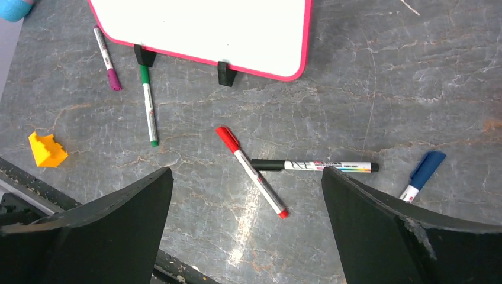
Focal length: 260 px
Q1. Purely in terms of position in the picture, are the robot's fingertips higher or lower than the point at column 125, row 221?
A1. higher

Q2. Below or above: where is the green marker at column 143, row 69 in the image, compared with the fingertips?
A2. above

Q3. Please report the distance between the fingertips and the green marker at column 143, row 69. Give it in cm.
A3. 32.9

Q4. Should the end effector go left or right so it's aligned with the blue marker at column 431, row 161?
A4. right

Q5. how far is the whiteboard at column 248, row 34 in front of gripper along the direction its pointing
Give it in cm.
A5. 19.1

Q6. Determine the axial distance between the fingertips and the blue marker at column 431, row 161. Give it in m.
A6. 0.061

